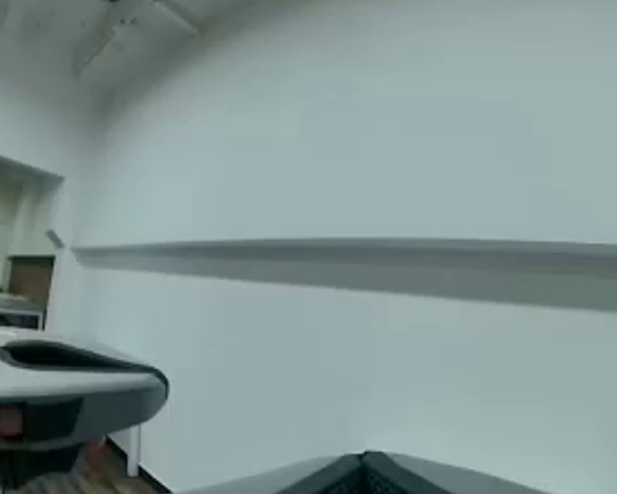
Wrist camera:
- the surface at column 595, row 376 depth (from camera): 67.9 centimeters.
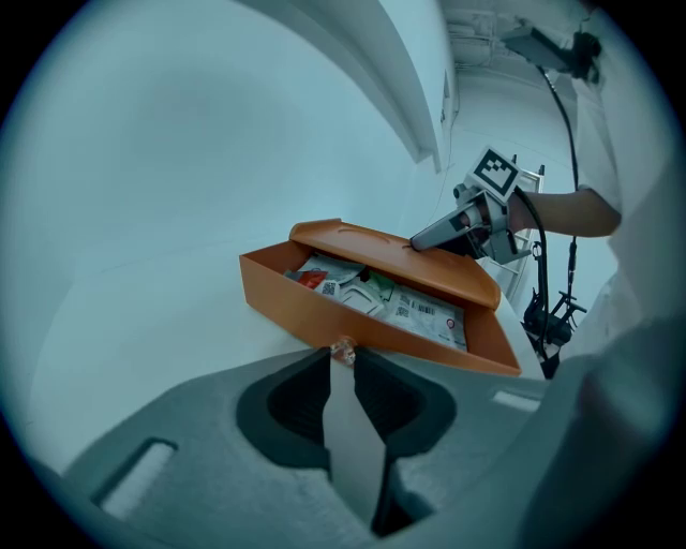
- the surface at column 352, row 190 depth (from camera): 63.6 centimeters.
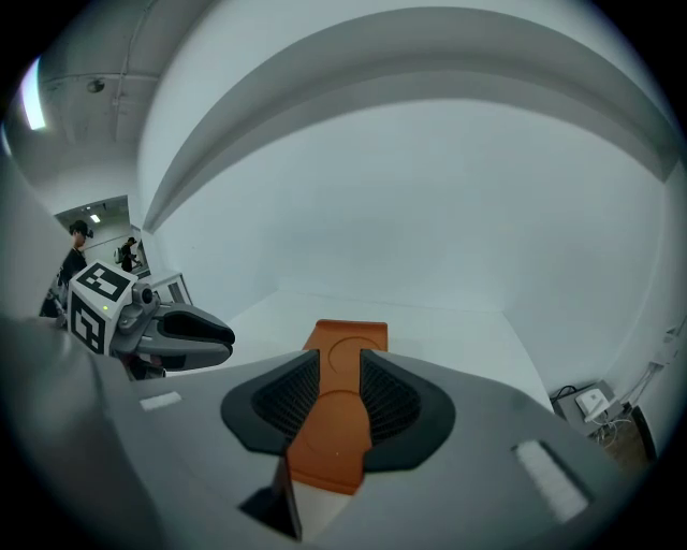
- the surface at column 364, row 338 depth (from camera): 26.4 centimeters.
